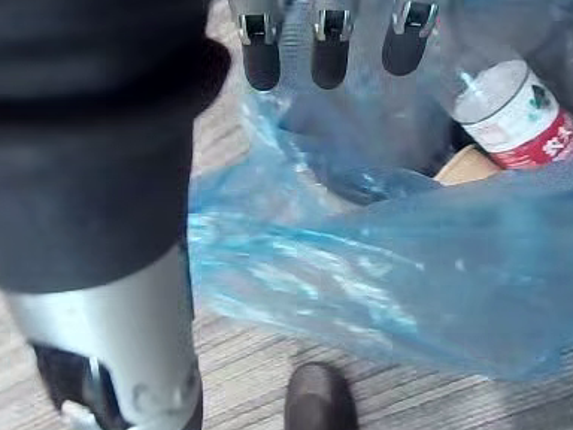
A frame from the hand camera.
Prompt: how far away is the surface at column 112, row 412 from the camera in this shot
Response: About 96mm

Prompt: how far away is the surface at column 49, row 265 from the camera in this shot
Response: About 62mm

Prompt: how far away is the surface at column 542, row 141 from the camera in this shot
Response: About 292mm

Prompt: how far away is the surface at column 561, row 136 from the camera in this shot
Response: About 291mm

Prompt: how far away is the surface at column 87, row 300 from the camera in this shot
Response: About 68mm

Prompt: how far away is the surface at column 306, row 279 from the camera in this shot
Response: About 192mm

